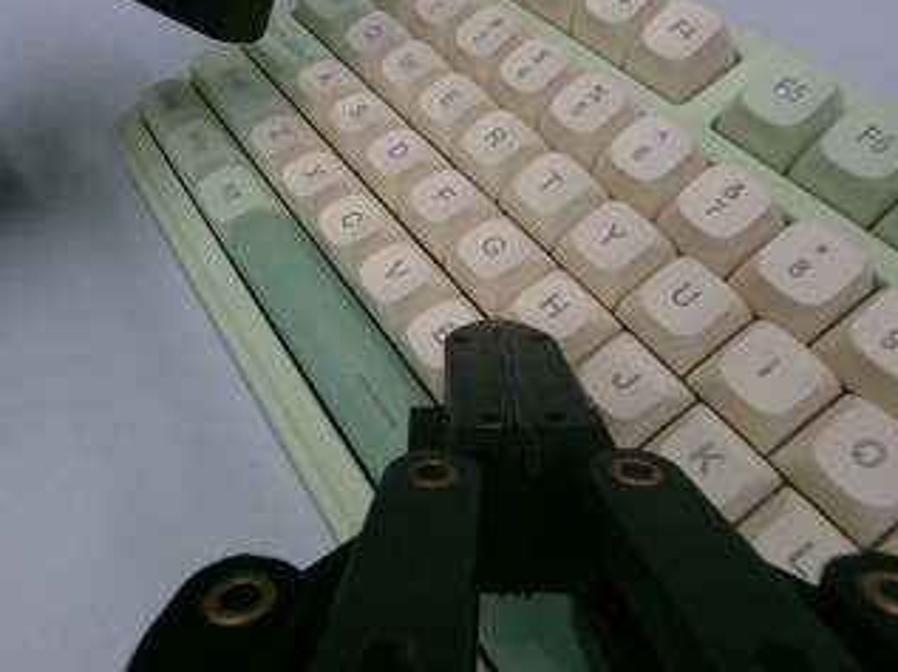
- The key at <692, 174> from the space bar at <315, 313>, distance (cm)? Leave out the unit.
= 8.2
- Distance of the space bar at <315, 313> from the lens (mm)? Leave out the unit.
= 131
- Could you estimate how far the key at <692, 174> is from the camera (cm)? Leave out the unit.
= 12.2
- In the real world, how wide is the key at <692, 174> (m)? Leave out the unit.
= 0.019
